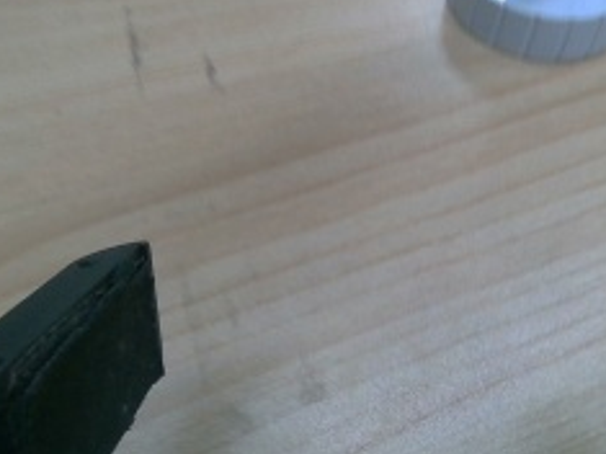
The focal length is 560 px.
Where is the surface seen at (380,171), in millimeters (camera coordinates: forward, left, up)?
(144, -20, 14)

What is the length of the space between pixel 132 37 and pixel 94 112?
0.105 ft

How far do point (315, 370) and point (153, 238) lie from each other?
0.168 feet

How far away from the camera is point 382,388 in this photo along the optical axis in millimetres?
114

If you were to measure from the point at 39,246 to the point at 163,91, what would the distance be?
5.5 centimetres

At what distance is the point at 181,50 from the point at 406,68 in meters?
0.068

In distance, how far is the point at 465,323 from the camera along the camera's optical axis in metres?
0.120

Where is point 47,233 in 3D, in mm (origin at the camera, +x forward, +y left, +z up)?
(140, 61, -2)

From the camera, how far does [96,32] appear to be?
18.0 cm

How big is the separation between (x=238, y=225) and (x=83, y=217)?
0.038 metres

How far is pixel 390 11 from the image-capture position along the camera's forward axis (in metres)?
0.178

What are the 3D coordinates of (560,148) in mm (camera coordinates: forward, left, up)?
(145, -69, 21)

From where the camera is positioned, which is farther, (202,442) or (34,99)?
(34,99)

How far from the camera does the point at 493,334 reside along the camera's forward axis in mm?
119

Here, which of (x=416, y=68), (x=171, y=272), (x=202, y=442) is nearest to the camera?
(x=202, y=442)

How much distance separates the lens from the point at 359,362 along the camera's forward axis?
118 mm

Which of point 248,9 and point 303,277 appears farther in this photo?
point 248,9

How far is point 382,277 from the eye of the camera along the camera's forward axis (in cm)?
12.8

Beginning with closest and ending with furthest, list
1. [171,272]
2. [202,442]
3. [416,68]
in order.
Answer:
[202,442]
[171,272]
[416,68]

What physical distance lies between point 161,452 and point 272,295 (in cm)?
3.9

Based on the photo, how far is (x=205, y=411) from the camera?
0.115 metres

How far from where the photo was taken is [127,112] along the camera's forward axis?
16.0cm

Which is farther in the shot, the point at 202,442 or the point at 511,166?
the point at 511,166
